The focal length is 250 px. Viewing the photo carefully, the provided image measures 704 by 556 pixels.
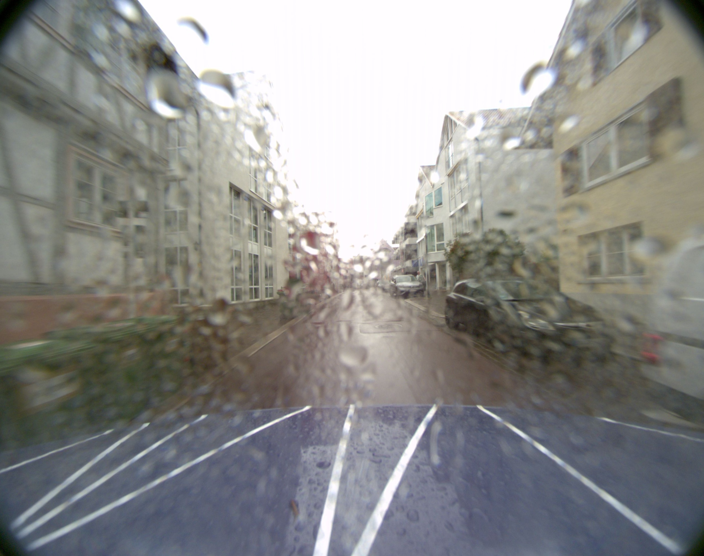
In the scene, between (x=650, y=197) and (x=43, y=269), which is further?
(x=650, y=197)

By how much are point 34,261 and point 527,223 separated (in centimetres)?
2199

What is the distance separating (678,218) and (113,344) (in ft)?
33.0

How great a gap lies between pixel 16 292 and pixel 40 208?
1304mm

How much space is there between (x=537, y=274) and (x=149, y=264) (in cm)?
1281

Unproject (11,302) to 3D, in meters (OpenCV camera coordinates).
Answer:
(-4.80, 0.30, 3.47)

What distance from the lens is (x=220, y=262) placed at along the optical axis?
36.0 ft

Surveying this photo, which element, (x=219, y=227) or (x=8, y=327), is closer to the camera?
(x=8, y=327)

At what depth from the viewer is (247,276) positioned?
13.1 metres

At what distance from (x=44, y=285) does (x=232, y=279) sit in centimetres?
848

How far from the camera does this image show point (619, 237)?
710 centimetres

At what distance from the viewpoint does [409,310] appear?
11304 mm

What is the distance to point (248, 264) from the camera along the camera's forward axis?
44.0 feet

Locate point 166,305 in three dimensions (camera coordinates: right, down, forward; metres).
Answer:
(-4.47, 0.60, 5.91)

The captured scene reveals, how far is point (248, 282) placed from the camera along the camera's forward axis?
43.9ft

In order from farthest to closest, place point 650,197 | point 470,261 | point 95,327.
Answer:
point 470,261 > point 650,197 > point 95,327

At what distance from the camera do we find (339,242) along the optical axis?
161 feet

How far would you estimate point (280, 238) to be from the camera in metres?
17.2

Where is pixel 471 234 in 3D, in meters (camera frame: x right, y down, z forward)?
(7.08, -2.79, 14.78)

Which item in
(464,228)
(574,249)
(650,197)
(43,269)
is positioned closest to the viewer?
(43,269)

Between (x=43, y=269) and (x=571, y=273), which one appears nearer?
(x=43, y=269)

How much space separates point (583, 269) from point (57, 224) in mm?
12578

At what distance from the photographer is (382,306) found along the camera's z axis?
506 inches
